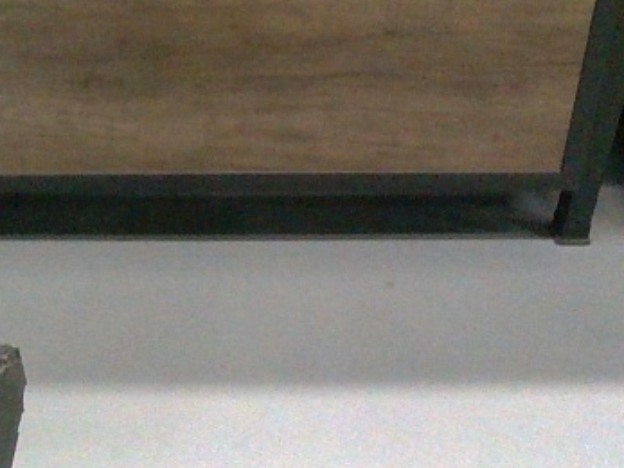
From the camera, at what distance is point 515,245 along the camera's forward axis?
1.066 m

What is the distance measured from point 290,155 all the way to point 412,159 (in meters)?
0.163

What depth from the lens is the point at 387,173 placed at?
97.2cm

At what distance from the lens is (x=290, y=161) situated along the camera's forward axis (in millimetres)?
953

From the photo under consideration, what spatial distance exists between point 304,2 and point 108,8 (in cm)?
23.1

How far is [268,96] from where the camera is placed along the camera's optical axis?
89.8cm

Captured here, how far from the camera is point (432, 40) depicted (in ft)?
2.851

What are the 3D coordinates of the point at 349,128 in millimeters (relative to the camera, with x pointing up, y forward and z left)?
(137, 930, -48)

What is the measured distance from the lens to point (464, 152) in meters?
0.960

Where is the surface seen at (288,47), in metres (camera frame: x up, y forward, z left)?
(0.226, 0.864, 0.029)

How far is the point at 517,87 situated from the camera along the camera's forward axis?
909 mm

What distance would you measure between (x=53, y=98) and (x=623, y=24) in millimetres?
707

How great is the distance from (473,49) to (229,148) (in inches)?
13.02

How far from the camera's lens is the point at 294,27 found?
850 mm

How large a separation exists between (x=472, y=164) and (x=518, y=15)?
204 millimetres

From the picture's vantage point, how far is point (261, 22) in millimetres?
843

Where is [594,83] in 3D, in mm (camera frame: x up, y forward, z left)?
(189, 915, -354)

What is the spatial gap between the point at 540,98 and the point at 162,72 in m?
0.476
